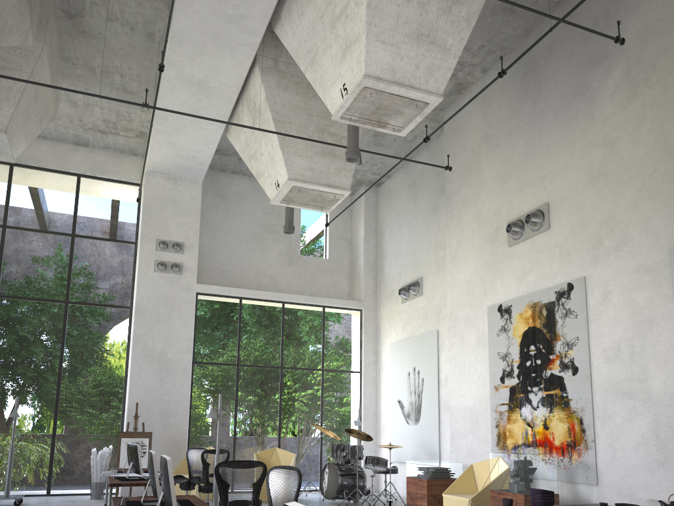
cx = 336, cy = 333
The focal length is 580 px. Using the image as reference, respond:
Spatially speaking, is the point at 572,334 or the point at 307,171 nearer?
the point at 572,334

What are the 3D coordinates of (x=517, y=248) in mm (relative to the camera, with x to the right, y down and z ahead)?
(3154, -1484, 10128)

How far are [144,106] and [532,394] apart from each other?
769cm

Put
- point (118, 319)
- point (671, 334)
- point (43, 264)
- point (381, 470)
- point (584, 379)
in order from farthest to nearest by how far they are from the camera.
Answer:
1. point (118, 319)
2. point (43, 264)
3. point (381, 470)
4. point (584, 379)
5. point (671, 334)

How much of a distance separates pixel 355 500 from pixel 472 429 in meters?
3.43

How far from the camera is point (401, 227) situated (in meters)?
15.2

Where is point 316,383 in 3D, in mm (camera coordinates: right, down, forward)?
(-1198, 2866, 33418)

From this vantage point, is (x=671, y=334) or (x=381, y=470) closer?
(x=671, y=334)

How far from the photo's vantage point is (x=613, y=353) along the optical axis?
802cm

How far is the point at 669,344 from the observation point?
23.7ft

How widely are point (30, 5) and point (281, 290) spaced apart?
9.17 metres

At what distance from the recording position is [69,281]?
14006mm

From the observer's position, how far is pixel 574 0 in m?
9.27

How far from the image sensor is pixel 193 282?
14.4 metres

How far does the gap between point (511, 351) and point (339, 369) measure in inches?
1124

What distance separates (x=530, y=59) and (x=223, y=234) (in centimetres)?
877

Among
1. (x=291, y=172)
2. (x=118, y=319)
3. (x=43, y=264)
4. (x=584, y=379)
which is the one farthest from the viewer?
(x=118, y=319)

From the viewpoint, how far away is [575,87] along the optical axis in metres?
9.11

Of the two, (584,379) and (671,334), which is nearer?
(671,334)

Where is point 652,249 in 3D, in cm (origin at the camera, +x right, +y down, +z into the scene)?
(414, -110, 758)

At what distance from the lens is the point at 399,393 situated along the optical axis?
47.9 feet

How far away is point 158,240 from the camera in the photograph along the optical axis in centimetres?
1419

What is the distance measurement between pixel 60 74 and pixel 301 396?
23331 millimetres
